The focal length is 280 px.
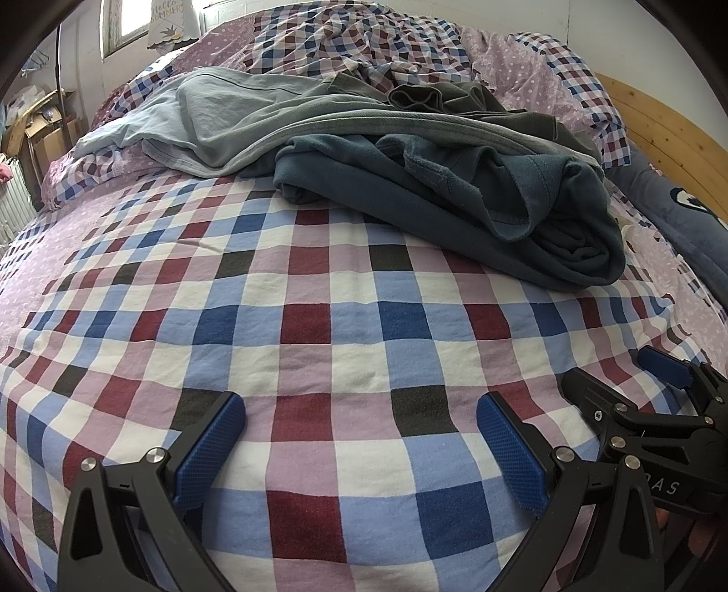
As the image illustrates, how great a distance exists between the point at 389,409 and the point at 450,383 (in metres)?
0.032

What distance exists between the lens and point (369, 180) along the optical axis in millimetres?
172

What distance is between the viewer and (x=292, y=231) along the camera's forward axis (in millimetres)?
184

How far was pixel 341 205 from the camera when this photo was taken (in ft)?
0.682

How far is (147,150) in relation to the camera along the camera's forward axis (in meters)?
0.290

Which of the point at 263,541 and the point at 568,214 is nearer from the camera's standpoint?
the point at 263,541

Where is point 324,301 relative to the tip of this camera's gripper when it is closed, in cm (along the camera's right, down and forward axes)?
(-1.7, -4.2, 1.5)

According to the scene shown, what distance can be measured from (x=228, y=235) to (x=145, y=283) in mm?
72

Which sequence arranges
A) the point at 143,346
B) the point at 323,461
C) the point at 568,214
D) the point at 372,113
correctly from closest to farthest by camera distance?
the point at 323,461
the point at 143,346
the point at 568,214
the point at 372,113

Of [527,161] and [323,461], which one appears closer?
[323,461]

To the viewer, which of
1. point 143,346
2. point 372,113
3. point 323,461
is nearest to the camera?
point 323,461

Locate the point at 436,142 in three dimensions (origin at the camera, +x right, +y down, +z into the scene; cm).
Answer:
(5.4, -12.1, 16.3)

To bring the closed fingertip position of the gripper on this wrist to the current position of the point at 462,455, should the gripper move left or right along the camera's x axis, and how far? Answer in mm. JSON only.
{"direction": "right", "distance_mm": 37}

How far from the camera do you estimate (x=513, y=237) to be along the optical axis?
15.0 centimetres

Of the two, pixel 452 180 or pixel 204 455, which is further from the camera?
pixel 452 180

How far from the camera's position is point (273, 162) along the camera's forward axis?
231 mm

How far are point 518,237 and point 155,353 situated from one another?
219 millimetres

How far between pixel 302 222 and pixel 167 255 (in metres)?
0.109

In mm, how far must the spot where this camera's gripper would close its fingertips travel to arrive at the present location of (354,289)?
53

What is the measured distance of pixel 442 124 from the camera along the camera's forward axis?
0.509ft

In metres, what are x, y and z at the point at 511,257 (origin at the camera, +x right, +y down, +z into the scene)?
(0.099, -0.038, 0.160)

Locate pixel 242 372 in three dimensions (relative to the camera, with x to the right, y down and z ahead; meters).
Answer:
(-0.052, 0.026, 0.117)

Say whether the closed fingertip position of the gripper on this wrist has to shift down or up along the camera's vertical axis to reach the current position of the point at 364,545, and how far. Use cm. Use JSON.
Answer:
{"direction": "down", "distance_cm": 3.0}

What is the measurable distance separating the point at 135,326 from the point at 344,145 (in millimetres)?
183

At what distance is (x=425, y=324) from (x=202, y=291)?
5.09 inches

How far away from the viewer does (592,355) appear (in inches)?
5.28

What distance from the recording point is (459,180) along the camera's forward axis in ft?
0.472
